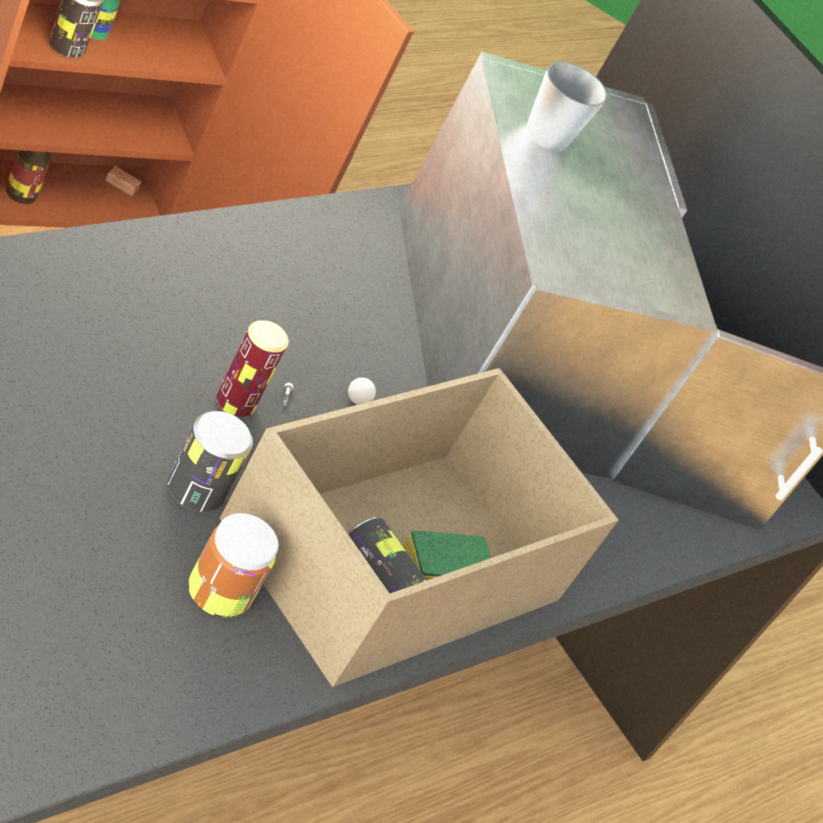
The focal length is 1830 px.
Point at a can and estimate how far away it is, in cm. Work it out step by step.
Location: (210, 461)
Edges: (186, 507), (232, 416)
Apparent span = √((232 − 186)² + (507 − 416)²) = 102 px
Physical span ≈ 12.6 cm
Depth = focal length × physical span ÷ apparent span = 1830 × 12.6 ÷ 102 = 226.1 cm
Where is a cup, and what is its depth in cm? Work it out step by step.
Location: (564, 105)
Edges: (552, 150), (582, 68)
Apparent span = √((582 − 552)² + (150 − 68)²) = 87 px
Physical span ≈ 12.0 cm
Depth = focal length × physical span ÷ apparent span = 1830 × 12.0 ÷ 87 = 252.4 cm
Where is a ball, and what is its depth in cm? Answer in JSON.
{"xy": [361, 391], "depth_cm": 244.6}
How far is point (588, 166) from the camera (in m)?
2.524
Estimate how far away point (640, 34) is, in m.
2.851
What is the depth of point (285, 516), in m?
2.132
